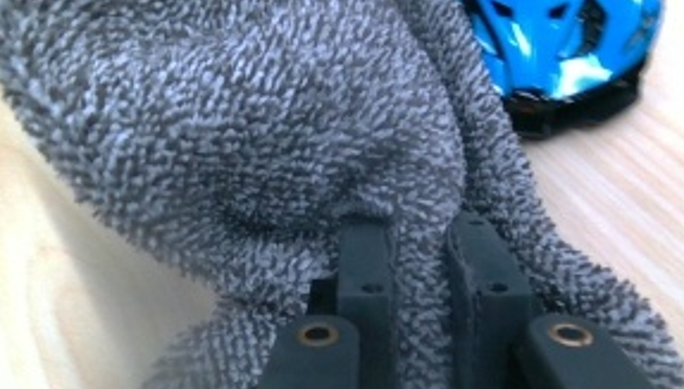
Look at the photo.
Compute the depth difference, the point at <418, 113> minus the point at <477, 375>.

22 millimeters.

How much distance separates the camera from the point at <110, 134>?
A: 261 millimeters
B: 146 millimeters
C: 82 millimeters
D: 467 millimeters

C

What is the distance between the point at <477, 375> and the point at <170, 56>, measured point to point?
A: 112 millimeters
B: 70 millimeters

B

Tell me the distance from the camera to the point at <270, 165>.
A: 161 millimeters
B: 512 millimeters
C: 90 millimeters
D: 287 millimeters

C

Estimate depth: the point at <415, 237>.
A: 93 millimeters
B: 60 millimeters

A

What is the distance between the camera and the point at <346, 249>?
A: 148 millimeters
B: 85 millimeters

B

